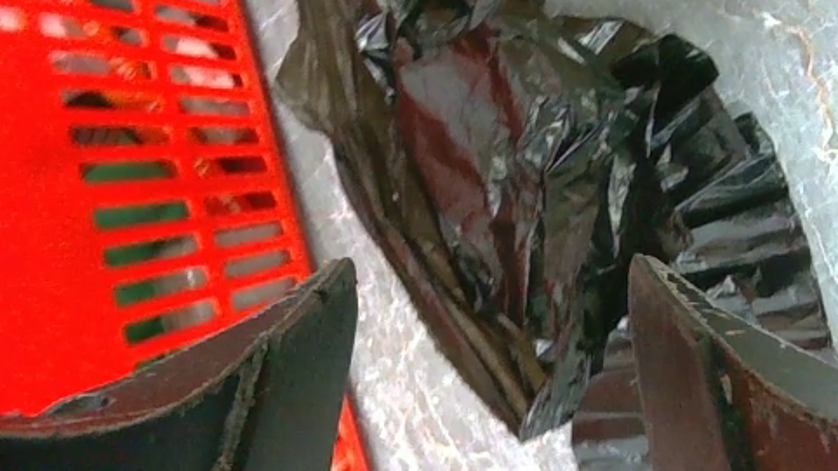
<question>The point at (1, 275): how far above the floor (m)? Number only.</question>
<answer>0.146</answer>
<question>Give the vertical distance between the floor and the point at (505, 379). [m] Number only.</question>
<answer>0.090</answer>
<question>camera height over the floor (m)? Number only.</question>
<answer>0.239</answer>
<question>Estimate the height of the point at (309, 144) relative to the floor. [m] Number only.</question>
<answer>0.000</answer>
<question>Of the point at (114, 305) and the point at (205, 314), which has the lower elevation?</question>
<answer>point at (205, 314)</answer>
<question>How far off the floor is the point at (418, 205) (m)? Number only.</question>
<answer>0.053</answer>
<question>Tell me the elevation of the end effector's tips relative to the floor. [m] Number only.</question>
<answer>0.118</answer>
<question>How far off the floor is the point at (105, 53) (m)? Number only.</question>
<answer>0.089</answer>
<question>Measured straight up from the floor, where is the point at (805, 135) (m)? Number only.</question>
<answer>0.000</answer>
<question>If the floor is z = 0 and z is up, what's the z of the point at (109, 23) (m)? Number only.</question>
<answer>0.083</answer>
